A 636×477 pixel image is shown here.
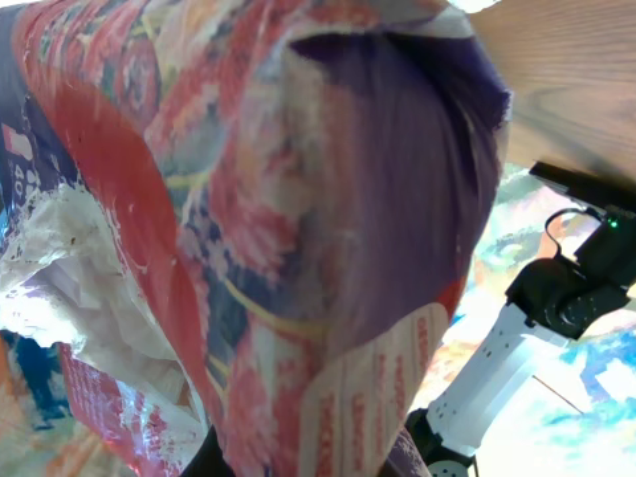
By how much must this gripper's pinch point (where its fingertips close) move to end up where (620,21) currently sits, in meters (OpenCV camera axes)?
(0.148, -0.134, 0.116)

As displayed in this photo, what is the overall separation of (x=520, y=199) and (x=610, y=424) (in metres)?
0.81

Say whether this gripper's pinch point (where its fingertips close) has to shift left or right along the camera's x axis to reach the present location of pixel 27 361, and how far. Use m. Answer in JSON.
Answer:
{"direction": "left", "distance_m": 0.796}

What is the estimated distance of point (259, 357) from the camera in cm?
6.2

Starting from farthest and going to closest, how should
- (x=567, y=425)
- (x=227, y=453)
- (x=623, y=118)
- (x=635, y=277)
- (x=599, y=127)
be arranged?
1. (x=567, y=425)
2. (x=635, y=277)
3. (x=599, y=127)
4. (x=623, y=118)
5. (x=227, y=453)

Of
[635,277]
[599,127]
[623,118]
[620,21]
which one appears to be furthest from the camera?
[635,277]

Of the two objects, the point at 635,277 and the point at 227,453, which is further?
the point at 635,277

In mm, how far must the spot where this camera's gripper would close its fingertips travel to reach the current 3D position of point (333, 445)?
38

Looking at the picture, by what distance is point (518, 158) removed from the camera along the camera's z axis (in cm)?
73.5

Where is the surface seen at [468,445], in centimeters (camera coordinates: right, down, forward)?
(19.1, 26.5, 56.8)

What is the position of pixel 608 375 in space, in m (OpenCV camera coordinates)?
(0.866, 0.411, 1.369)

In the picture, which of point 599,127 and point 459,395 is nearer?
point 599,127

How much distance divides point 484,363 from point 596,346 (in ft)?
3.32

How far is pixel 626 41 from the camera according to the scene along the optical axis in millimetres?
223

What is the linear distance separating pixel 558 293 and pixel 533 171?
23.3 centimetres

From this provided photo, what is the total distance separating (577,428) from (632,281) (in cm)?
115.9

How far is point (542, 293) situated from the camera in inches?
20.48

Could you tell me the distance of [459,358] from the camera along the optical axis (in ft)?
4.24

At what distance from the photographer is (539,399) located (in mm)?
1397

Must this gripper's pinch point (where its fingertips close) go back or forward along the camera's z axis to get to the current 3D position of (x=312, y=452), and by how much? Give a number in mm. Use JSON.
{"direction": "back", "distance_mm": 37}

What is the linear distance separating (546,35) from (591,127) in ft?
0.48

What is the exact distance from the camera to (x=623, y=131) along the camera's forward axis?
13.42 inches

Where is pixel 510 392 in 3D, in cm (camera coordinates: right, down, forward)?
(23.4, 18.8, 54.8)

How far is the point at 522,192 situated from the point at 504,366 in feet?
2.47

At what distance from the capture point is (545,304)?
513mm

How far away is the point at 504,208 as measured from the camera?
1185mm

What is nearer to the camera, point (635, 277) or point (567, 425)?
point (635, 277)
